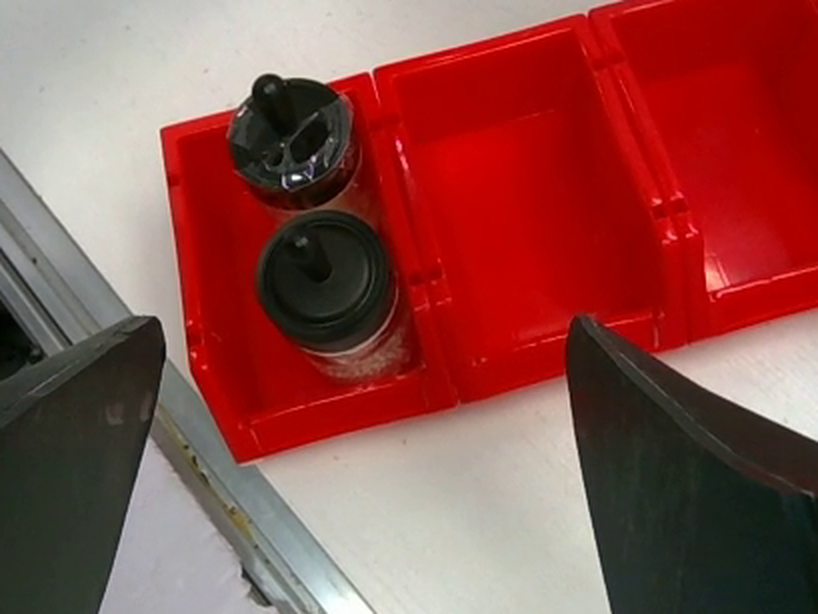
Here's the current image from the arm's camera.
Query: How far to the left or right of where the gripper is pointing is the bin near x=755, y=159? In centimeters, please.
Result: 21.7 cm right
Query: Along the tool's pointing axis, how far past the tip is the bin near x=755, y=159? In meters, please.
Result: 0.253 m
